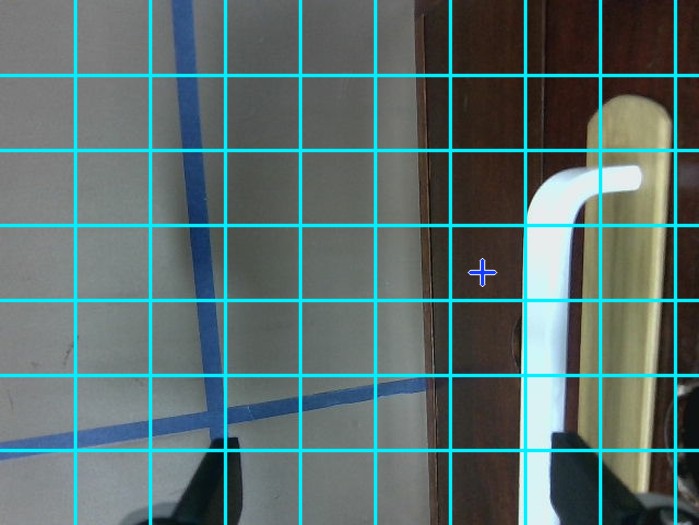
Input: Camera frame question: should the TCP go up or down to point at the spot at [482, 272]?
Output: up
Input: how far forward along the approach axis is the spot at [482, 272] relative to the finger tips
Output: 97 millimeters
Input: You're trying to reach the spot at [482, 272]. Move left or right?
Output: right
